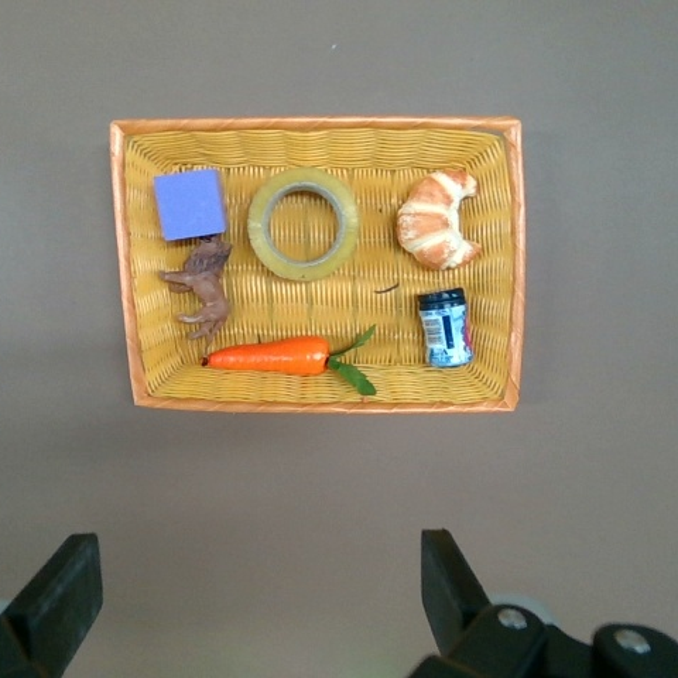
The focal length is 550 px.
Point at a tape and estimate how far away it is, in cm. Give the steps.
Pixel: (312, 180)
Endpoints: (303, 168), (303, 280)
Apparent span = 280 - 168 = 112 px
True span ≈ 11.4 cm
Distance from the camera = focal length · true span / apparent span = 550 · 11.4 / 112 = 56.0 cm
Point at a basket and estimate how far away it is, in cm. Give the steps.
Pixel: (382, 156)
Endpoints: (120, 264), (523, 264)
Apparent span = 523 - 120 = 403 px
True span ≈ 39.2 cm
Distance from the camera = focal length · true span / apparent span = 550 · 39.2 / 403 = 53.5 cm
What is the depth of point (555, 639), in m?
0.103
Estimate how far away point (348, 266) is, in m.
0.594
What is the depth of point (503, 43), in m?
0.554
